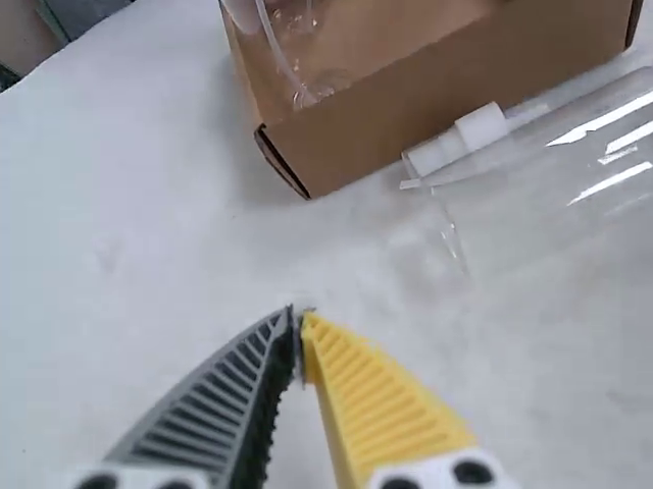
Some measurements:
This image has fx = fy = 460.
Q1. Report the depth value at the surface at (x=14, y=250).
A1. 34.4 centimetres.

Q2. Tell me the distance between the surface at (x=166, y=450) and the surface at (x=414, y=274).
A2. 13.6 centimetres.

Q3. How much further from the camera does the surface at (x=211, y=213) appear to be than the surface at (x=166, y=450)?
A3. 20.4 centimetres.

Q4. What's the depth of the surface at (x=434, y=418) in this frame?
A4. 9.3 centimetres.

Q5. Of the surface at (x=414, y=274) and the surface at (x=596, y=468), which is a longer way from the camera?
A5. The surface at (x=414, y=274).

